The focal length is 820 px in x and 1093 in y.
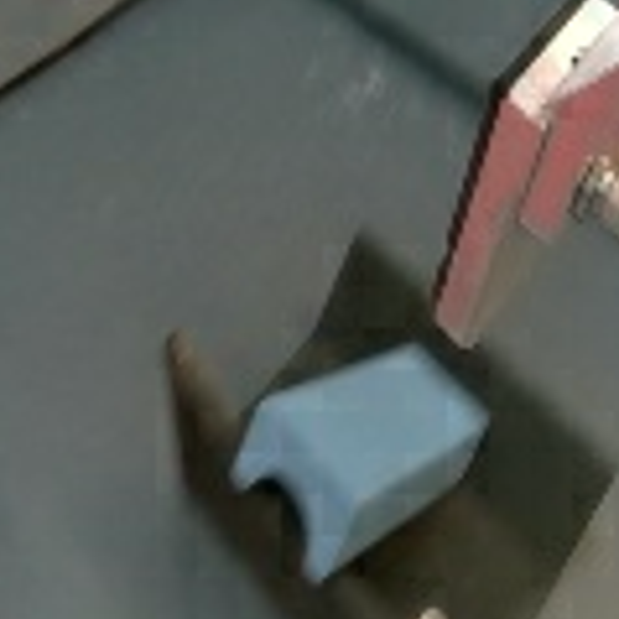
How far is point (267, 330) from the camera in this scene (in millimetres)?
365

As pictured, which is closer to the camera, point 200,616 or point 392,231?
point 200,616

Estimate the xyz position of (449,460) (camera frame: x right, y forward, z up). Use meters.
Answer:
(0.048, 0.293, -0.039)

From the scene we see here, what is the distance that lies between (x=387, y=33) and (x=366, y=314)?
0.561 ft

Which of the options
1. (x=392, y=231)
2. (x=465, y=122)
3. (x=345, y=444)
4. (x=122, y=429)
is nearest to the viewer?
(x=345, y=444)

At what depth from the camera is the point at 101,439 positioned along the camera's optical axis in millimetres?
335

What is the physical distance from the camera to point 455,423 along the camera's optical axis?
303 mm

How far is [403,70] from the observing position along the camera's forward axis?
453 millimetres

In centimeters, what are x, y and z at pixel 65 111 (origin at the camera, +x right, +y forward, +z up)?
(-13.3, 42.9, 8.1)

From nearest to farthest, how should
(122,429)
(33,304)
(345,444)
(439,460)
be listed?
(345,444) < (439,460) < (122,429) < (33,304)

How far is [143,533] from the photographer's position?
0.316 meters

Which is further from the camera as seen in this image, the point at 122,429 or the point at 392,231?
the point at 392,231

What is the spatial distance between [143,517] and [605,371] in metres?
0.200

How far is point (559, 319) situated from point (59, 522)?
0.736ft

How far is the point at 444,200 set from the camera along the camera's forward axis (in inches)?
16.03

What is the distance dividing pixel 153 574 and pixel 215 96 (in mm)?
209

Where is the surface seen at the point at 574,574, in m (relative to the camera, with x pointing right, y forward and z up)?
(0.097, 0.317, -0.073)

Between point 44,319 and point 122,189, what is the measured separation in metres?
0.069

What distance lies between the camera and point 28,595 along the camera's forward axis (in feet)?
0.988

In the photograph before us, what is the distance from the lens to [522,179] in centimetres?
11.0

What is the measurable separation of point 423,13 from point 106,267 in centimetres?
20.2

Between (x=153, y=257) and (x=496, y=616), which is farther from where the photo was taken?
(x=153, y=257)

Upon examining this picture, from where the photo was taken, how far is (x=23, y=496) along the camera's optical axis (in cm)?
32.1
